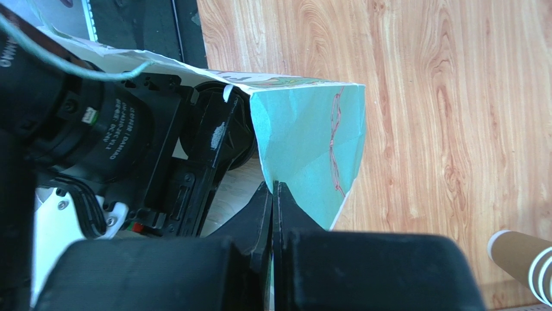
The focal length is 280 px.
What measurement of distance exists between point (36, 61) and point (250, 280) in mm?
117

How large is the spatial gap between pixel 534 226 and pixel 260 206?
23.20 inches

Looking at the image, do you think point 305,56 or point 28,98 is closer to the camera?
point 28,98

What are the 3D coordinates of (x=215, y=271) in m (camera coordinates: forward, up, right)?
(0.032, -0.014, -0.007)

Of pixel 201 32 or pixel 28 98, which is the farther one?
pixel 201 32

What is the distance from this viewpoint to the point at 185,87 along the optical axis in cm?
17.6

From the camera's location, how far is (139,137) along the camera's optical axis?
0.503 ft

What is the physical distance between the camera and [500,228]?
469 millimetres

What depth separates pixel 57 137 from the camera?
11.8 cm

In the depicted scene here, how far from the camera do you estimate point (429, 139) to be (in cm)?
45.0

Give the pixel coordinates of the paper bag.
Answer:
(304, 142)

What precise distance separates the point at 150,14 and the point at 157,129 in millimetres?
338

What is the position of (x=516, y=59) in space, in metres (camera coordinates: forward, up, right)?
(0.440, 0.152, 0.391)

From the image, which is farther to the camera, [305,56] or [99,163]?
[305,56]

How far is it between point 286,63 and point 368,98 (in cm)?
14.1

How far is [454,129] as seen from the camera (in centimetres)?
45.0

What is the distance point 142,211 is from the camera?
0.506ft

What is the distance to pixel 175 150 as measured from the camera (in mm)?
181
